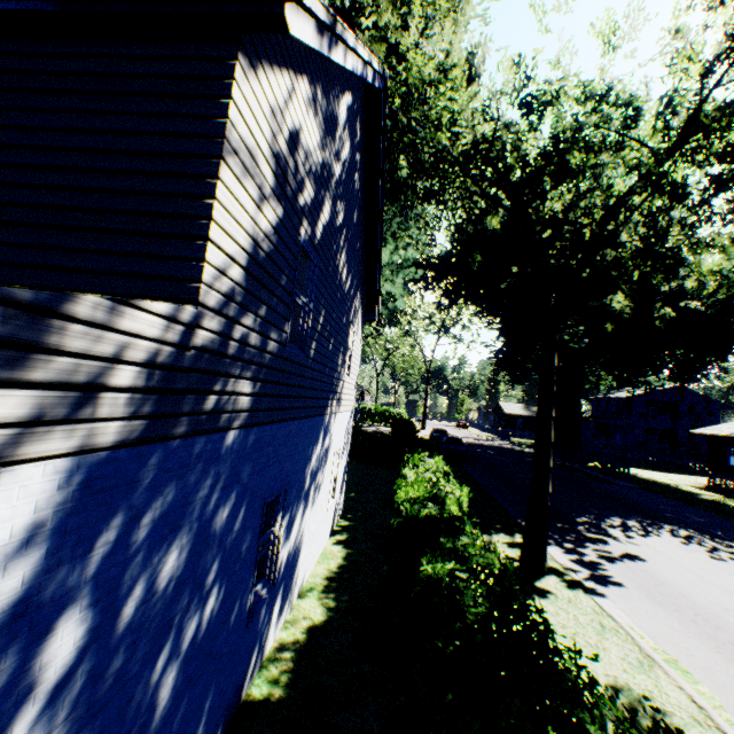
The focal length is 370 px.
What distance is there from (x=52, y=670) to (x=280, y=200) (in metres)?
4.14

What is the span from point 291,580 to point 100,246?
607 cm

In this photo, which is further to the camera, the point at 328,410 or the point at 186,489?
the point at 328,410

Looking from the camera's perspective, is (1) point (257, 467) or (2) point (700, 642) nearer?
(1) point (257, 467)

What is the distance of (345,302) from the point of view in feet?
29.2

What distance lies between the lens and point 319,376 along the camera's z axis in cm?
698

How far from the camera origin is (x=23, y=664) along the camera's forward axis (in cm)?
169

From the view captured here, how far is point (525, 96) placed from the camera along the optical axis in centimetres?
905

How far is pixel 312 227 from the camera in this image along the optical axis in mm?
5473

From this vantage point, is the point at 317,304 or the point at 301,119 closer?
the point at 301,119

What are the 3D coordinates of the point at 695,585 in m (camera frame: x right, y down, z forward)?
(8.89, 5.91, 9.93)

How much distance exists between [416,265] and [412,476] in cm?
2766

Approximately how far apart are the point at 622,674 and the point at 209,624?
6.48m

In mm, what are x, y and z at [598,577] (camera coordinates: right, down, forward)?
(6135, 5587, 9742)

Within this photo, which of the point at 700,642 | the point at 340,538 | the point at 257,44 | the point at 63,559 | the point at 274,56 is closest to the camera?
the point at 63,559

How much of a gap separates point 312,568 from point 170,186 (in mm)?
8132

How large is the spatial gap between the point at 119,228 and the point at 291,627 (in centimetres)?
643

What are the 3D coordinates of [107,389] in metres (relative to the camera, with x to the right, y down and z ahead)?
(-1.41, 0.12, 1.99)

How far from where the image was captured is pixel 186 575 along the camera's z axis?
300 cm

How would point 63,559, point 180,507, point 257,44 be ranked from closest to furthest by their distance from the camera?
point 63,559, point 180,507, point 257,44

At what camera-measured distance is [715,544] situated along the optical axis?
14.0 m

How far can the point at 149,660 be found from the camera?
2635 millimetres

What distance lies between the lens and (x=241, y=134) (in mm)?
3117
